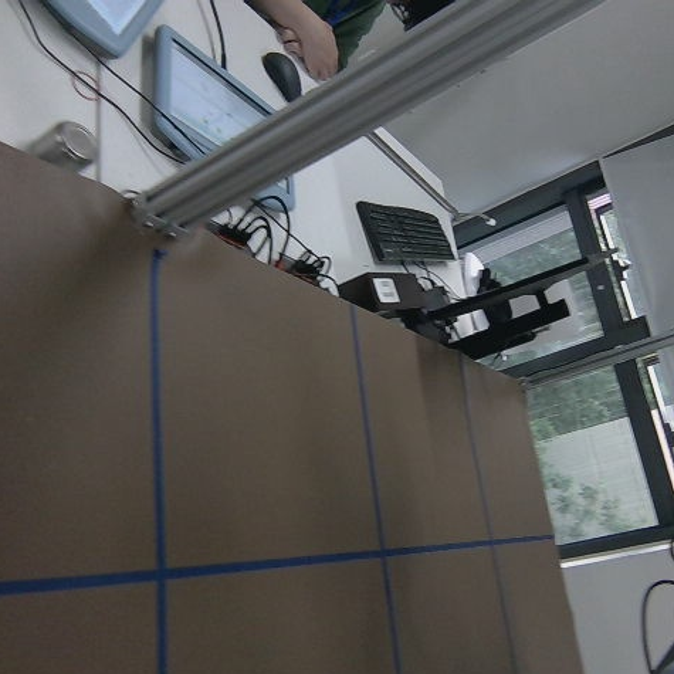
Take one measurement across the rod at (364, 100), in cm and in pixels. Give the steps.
Physical size ≈ 5.6 cm
Endpoints: (348, 70), (378, 125)
Size in the image = sqrt((378 - 348)^2 + (125 - 70)^2) = 63 px
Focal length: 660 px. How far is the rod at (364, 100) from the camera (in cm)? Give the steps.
Distance = focal length * physical size / size in the image = 660 * 5.6 / 63 = 58.7 cm
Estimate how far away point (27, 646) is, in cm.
48.6
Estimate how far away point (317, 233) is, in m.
1.264
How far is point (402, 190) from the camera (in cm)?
173.9
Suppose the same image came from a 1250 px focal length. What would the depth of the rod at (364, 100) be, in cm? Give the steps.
Distance = focal length * physical size / size in the image = 1250 * 5.6 / 63 = 111.1 cm
